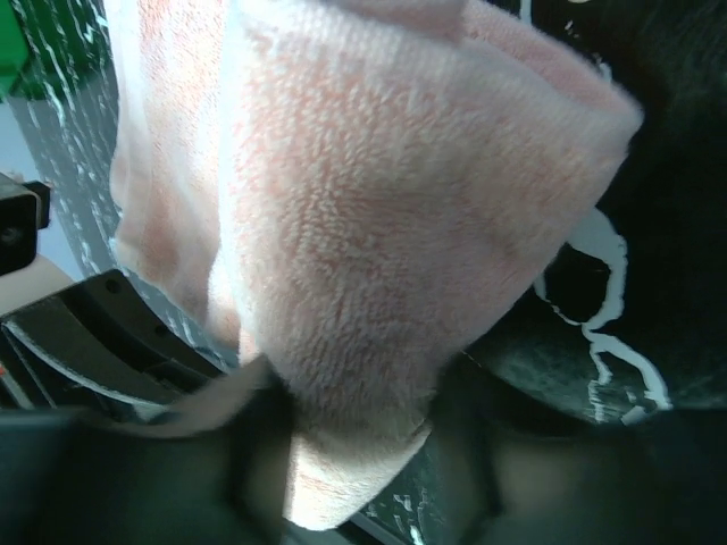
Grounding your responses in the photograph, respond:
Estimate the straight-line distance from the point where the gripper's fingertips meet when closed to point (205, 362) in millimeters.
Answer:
105

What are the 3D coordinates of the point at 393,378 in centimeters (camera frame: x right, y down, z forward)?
(0.6, 2.5, 10.9)

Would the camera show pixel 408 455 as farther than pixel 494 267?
Yes

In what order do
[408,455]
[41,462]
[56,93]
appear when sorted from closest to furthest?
[41,462], [408,455], [56,93]

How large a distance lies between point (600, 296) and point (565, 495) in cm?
7.4

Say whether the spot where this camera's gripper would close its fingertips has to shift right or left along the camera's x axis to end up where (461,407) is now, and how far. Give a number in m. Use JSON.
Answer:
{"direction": "right", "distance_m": 0.021}

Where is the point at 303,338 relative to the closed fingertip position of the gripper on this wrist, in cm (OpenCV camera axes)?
(-1.3, -0.5, -4.7)

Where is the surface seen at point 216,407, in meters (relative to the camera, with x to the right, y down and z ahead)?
(-0.027, 0.024, 0.080)

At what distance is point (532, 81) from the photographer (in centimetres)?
8.0

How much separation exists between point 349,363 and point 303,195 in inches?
1.61

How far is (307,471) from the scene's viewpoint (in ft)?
0.445

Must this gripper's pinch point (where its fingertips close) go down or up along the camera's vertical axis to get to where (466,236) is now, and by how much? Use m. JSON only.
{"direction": "up", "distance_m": 0.028}

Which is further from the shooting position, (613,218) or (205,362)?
(205,362)

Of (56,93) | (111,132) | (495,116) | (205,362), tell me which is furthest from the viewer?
(56,93)

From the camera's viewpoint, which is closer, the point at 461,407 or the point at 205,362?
the point at 461,407

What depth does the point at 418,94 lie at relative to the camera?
7.7cm

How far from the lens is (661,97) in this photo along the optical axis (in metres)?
0.089

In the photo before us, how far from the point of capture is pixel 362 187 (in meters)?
0.085

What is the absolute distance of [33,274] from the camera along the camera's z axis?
208mm

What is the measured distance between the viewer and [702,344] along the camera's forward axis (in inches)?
3.96

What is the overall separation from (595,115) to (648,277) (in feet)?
0.144

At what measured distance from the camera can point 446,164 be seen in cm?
8.3

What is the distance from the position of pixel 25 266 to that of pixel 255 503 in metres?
0.188

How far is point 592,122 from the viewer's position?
0.082 m

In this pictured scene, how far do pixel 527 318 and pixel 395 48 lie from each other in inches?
3.46

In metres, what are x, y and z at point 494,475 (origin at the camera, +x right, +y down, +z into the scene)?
(0.020, 0.031, 0.069)

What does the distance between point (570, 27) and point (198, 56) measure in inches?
4.99
